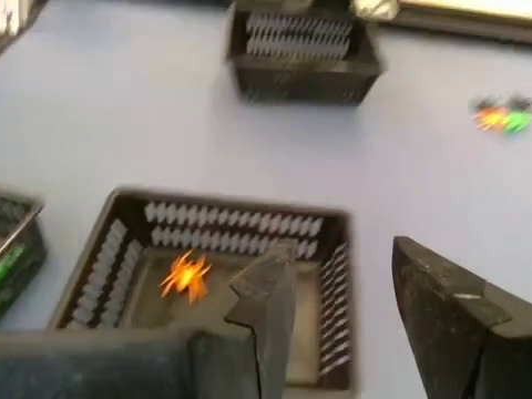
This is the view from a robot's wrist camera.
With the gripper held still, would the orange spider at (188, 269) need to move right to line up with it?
Yes

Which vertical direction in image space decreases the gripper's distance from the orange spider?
Down

